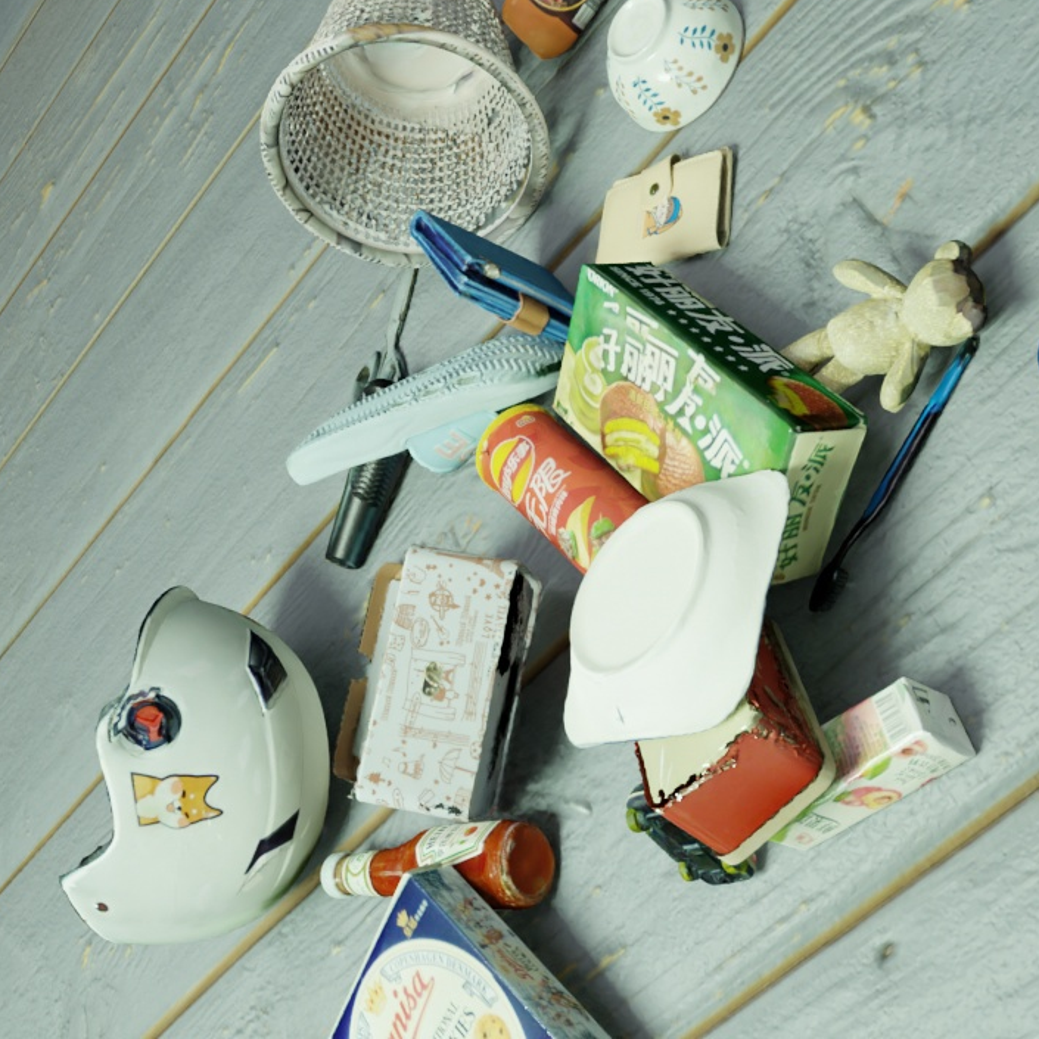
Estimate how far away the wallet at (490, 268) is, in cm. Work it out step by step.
Edges: (411, 235), (572, 315)
Real size ~ 13.5 cm
Apparent size = sqrt((572 - 411)**2 + (315 - 235)**2) = 180 px
Focal length ~ 1350 px
Distance from the camera = focal length * real size / apparent size = 1350 * 13.5 / 180 = 101.2 cm
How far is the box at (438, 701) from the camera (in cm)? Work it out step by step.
Edges: (462, 554), (410, 811)
Real size ~ 19.1 cm
Apparent size = sqrt((462 - 410)**2 + (811 - 554)**2) = 262 px
Distance from the camera = focal length * real size / apparent size = 1350 * 19.1 / 262 = 98.4 cm
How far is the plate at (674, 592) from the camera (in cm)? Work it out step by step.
Edges: (784, 476), (572, 744)
Real size ~ 19.4 cm
Apparent size = sqrt((784 - 572)**2 + (744 - 476)**2) = 342 px
Distance from the camera = focal length * real size / apparent size = 1350 * 19.4 / 342 = 76.6 cm
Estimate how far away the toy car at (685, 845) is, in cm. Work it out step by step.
Edges: (626, 802), (751, 877)
Real size ~ 8.6 cm
Apparent size = sqrt((751 - 626)**2 + (877 - 802)**2) = 146 px
Distance from the camera = focal length * real size / apparent size = 1350 * 8.6 / 146 = 79.5 cm
